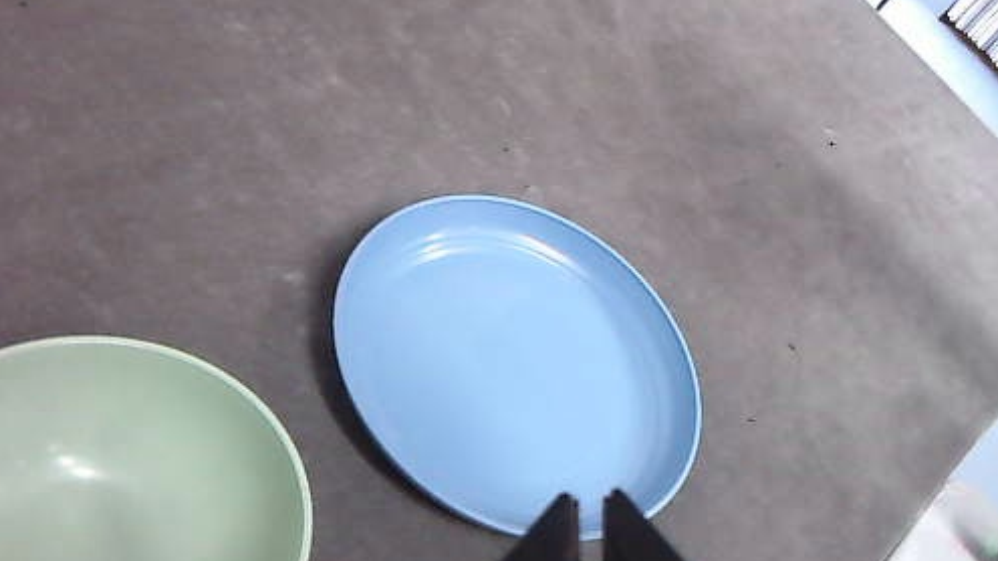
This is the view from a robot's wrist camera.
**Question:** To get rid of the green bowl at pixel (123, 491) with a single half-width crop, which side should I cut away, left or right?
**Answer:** Left

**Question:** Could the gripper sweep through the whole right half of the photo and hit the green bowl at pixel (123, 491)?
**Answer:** No

